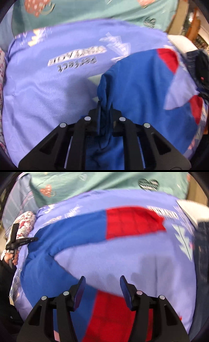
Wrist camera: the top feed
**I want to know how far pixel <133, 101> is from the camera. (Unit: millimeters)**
That's 169 mm.

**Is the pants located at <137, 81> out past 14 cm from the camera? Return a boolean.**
true

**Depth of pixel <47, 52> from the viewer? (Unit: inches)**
Maybe 7.8 in.

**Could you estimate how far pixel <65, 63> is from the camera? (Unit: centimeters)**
Roughly 18.7 cm from the viewpoint.

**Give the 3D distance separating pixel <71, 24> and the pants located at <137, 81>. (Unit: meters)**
About 0.369 m.

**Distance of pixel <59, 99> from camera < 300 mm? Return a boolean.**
true

